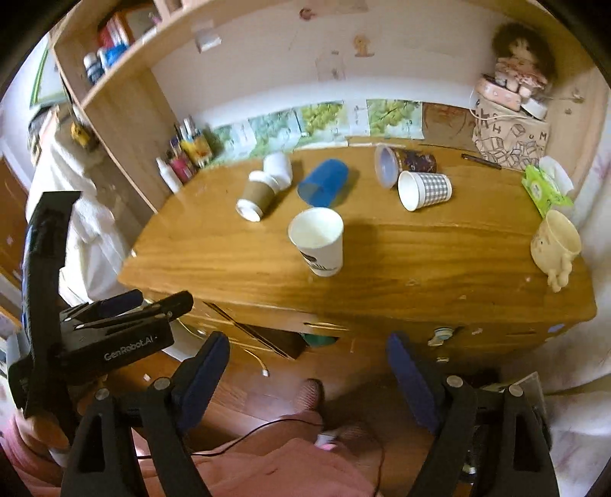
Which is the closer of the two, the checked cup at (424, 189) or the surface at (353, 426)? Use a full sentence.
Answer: Of the checked cup at (424, 189) and the surface at (353, 426), nearest the camera position is the checked cup at (424, 189).
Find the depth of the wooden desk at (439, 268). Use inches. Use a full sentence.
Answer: The depth of the wooden desk at (439, 268) is 12.8 inches.
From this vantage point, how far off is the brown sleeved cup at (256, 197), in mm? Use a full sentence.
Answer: The distance from the camera to the brown sleeved cup at (256, 197) is 435 millimetres.
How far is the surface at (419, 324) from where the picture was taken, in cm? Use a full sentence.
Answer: The depth of the surface at (419, 324) is 30.3 centimetres.
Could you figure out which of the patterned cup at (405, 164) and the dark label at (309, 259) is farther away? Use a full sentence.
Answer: Of the patterned cup at (405, 164) and the dark label at (309, 259), the one sitting further away is the patterned cup.
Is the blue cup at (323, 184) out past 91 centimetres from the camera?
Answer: no
